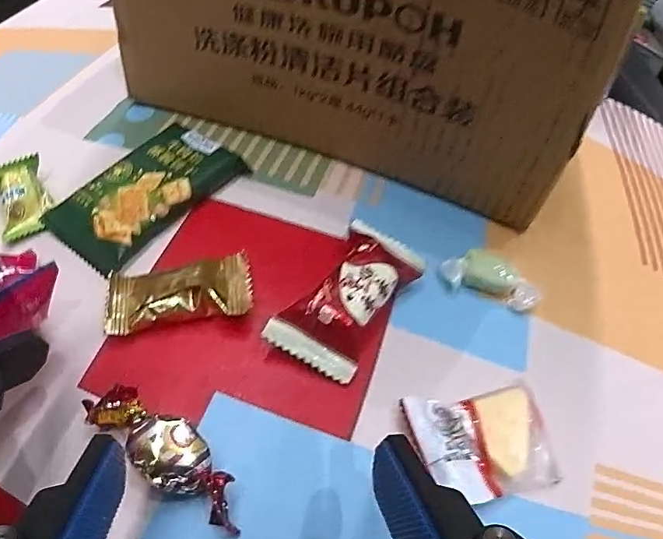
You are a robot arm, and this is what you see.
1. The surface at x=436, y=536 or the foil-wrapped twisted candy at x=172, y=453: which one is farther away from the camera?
The foil-wrapped twisted candy at x=172, y=453
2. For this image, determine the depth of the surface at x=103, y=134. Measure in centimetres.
About 23.7 cm
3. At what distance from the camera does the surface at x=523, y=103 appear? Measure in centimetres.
About 17.7 cm
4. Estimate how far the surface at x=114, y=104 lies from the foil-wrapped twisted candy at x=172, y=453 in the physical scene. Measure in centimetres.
About 21.8 cm
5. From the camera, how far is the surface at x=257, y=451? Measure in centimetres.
About 14.7 cm
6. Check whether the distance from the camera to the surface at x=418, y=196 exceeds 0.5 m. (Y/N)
N
